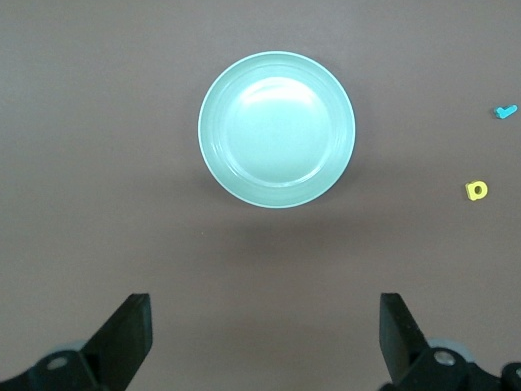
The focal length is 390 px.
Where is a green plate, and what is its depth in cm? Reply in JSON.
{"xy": [277, 128], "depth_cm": 50.6}
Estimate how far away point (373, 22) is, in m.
0.497
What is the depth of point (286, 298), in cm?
54.0
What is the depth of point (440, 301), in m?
0.541
